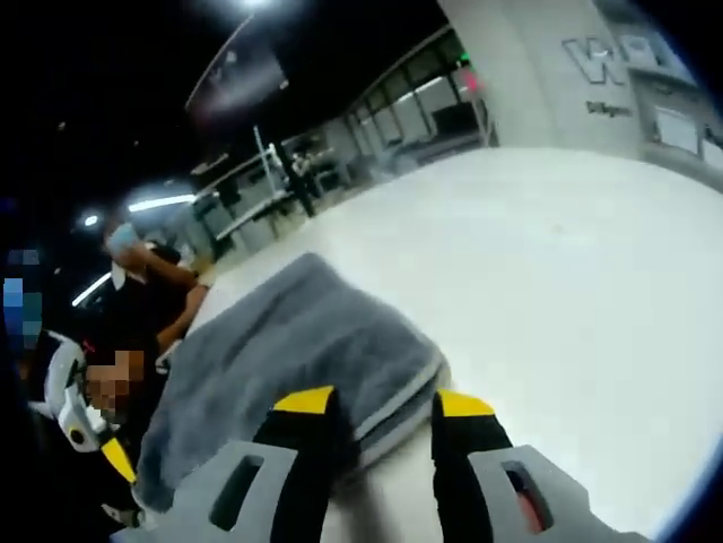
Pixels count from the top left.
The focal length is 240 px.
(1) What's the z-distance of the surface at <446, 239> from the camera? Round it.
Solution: It's 29 cm away.
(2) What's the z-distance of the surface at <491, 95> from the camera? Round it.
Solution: It's 169 cm away.
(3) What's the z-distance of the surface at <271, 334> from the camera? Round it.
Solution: It's 25 cm away.
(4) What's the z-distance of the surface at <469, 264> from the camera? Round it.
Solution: It's 23 cm away.
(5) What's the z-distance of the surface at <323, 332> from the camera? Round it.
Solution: It's 21 cm away.
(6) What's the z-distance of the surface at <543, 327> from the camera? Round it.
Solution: It's 13 cm away.
